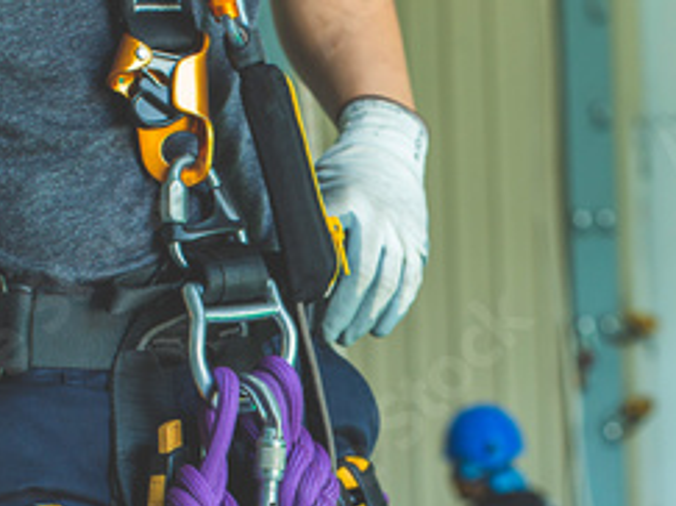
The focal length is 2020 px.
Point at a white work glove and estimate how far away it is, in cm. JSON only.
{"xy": [376, 215], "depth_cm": 142.3}
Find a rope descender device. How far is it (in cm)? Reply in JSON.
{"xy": [168, 104], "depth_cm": 129.4}
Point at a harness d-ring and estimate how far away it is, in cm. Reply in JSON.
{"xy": [232, 318], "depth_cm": 130.5}
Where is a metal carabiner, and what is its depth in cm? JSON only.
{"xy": [268, 460], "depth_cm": 127.9}
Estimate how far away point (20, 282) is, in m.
1.296
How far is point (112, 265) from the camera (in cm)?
130.5
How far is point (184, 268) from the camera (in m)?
1.310
